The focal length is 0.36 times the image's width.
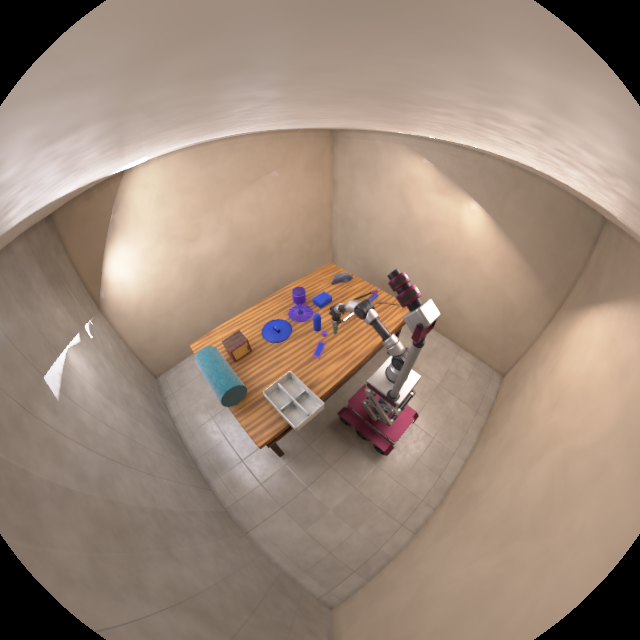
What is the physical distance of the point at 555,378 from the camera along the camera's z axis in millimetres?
1041

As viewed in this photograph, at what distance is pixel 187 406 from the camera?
2241mm

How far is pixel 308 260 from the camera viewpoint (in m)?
3.48

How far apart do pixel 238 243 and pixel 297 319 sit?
3.918 ft

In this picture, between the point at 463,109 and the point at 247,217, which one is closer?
the point at 463,109

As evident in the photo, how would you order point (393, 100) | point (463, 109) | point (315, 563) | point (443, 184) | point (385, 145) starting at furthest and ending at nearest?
point (385, 145) > point (443, 184) > point (315, 563) > point (393, 100) > point (463, 109)

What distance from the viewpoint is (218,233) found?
7.264 ft

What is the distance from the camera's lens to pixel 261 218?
2497 millimetres

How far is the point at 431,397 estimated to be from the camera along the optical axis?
7.552 ft

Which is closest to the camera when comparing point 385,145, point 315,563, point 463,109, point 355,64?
point 355,64

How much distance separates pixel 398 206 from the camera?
2.43 metres

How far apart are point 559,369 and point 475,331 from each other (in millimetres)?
1463

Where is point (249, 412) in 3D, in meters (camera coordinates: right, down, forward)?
(-0.503, 0.660, 1.513)

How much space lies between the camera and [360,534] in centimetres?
137.2

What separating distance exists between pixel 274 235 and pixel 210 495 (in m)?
2.96

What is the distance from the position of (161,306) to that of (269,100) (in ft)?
8.20

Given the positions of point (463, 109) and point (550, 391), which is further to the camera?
point (550, 391)

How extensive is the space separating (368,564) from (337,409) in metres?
1.63

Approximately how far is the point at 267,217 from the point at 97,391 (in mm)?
2453

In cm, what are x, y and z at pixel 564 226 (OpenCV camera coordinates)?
(217.8, -83.3, 110.5)

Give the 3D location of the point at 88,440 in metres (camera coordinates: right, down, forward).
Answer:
(-1.079, 0.562, 0.581)

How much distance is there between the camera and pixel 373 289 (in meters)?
2.45

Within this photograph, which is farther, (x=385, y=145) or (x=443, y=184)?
(x=385, y=145)
